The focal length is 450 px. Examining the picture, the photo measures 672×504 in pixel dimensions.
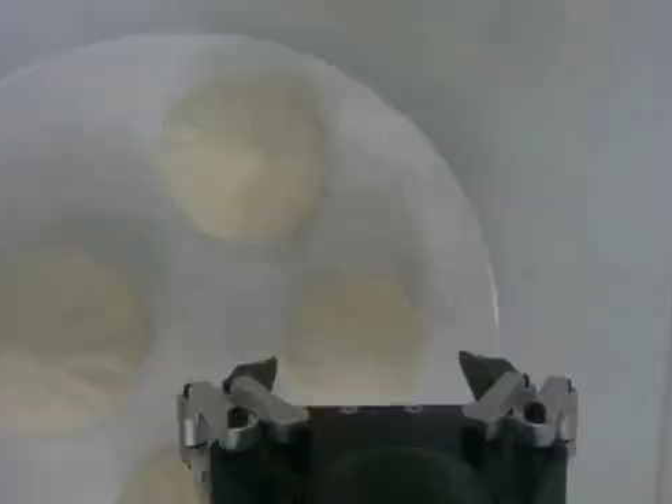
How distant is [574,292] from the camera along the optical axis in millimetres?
317

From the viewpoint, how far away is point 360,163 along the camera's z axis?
0.830 feet

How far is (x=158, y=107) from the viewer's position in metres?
0.221

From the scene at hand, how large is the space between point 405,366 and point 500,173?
0.468ft

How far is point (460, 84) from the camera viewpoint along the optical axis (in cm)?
28.9

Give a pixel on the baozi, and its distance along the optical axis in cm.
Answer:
(240, 158), 23.8 cm

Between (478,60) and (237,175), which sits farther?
(478,60)

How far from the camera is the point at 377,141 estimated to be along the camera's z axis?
250mm

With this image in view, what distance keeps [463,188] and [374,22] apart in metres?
0.115

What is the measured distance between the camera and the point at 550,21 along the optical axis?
0.314 metres

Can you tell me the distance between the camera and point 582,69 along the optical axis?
1.057 feet

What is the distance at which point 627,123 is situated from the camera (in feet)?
1.102

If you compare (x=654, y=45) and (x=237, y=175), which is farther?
(x=654, y=45)

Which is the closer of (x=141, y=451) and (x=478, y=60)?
(x=141, y=451)

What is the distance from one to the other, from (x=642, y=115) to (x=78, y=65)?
384 mm

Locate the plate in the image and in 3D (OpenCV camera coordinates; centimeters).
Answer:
(442, 207), at (6.3, -2.6, 26.1)

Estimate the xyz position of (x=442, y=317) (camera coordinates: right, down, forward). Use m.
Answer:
(0.066, 0.040, 0.272)

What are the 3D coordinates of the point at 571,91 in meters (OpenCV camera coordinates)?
(0.171, -0.117, 0.318)

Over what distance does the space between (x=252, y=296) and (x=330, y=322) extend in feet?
0.153
